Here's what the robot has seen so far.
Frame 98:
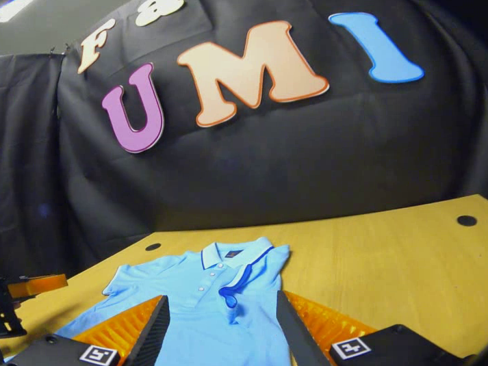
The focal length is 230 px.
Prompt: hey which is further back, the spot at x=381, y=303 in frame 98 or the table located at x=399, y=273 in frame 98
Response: table located at x=399, y=273 in frame 98

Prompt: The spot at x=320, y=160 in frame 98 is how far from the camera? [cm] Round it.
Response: 53

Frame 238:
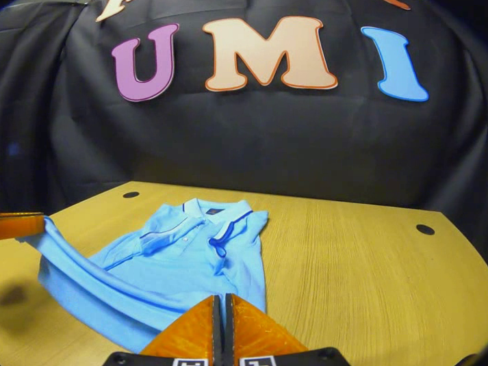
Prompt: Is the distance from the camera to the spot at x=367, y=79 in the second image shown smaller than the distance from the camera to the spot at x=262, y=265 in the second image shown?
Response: nope

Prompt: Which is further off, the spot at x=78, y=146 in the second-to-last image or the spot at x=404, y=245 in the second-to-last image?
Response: spot at x=78, y=146 in the second-to-last image

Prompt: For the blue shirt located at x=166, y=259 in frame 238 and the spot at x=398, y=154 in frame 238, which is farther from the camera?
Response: spot at x=398, y=154 in frame 238

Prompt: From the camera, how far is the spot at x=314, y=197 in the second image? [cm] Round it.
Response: 63

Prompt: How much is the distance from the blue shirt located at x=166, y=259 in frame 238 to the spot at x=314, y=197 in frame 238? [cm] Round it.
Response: 46

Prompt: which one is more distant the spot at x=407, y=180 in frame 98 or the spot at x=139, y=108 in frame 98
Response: spot at x=139, y=108 in frame 98

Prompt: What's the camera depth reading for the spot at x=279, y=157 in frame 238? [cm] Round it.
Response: 61

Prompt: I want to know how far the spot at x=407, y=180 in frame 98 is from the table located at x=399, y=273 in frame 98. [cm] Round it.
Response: 33

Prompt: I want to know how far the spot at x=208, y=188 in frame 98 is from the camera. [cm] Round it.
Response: 63

